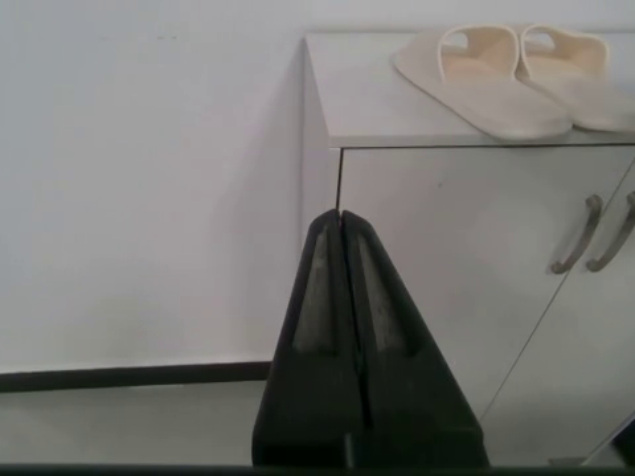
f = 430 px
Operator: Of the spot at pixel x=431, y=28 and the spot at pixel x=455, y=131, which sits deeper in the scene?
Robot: the spot at pixel x=431, y=28
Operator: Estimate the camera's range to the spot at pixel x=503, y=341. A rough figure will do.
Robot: ~39 cm
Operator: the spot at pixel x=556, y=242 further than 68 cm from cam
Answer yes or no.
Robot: no
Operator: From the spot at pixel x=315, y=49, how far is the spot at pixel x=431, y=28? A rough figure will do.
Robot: ~13 cm
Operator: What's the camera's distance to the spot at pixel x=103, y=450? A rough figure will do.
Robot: ~68 cm
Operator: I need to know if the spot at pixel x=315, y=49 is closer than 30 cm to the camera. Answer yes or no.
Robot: no
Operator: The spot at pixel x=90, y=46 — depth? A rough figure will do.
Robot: ~39 cm
